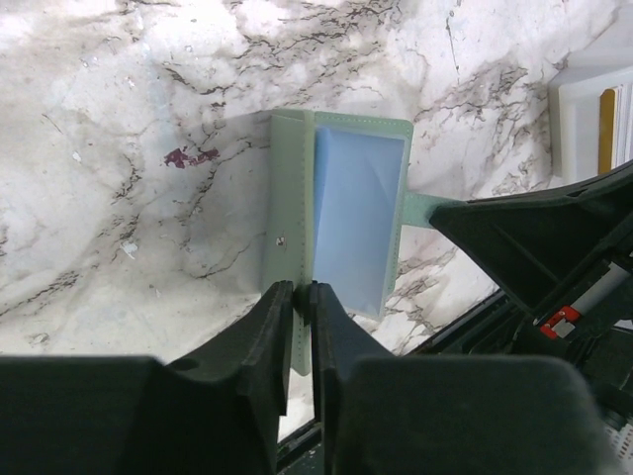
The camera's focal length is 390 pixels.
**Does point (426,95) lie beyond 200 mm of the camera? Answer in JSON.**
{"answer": true}

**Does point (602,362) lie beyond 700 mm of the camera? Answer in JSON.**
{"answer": false}

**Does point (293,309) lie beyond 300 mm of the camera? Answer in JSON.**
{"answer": false}

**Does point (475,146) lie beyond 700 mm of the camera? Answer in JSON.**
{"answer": false}

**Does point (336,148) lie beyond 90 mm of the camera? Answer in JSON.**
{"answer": true}

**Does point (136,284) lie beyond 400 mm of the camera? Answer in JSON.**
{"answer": false}

